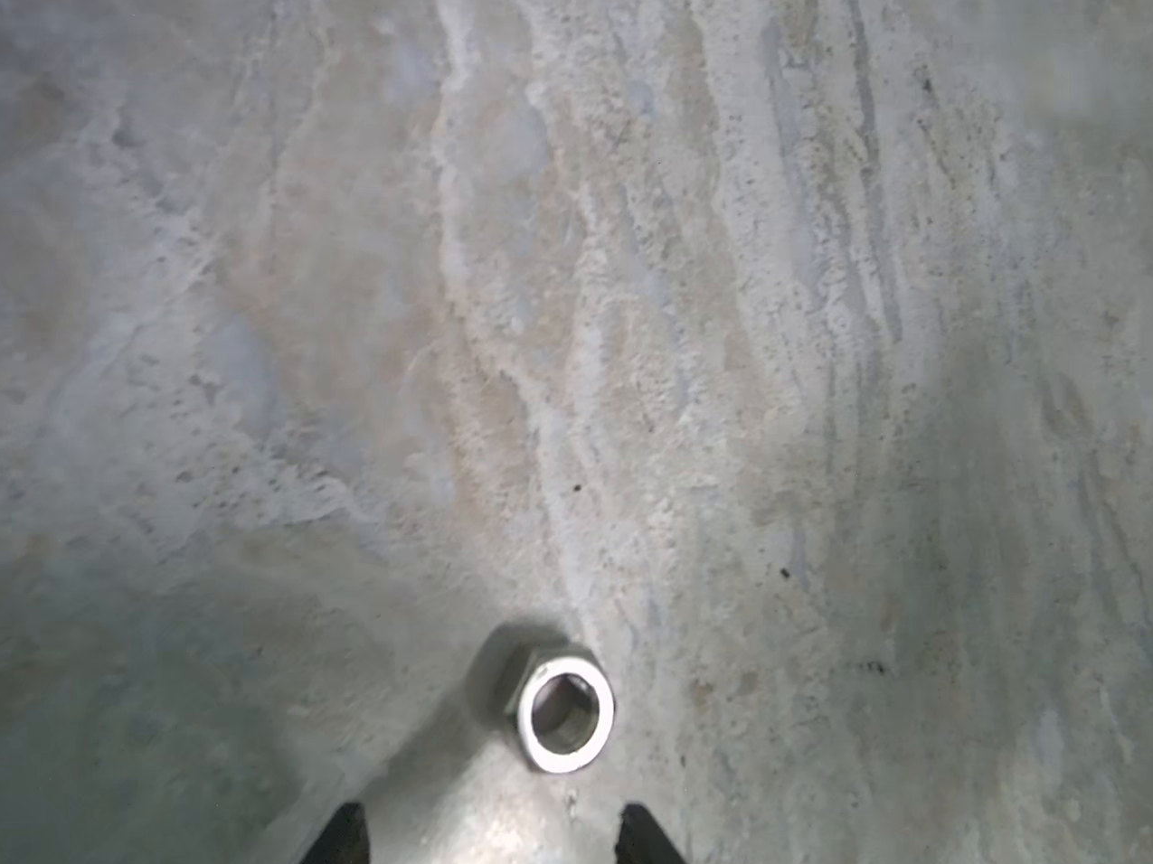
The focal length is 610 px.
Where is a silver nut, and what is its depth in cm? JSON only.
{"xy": [561, 708], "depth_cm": 12.3}
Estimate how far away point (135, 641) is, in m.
0.103
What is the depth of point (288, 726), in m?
0.110
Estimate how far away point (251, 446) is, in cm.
11.0
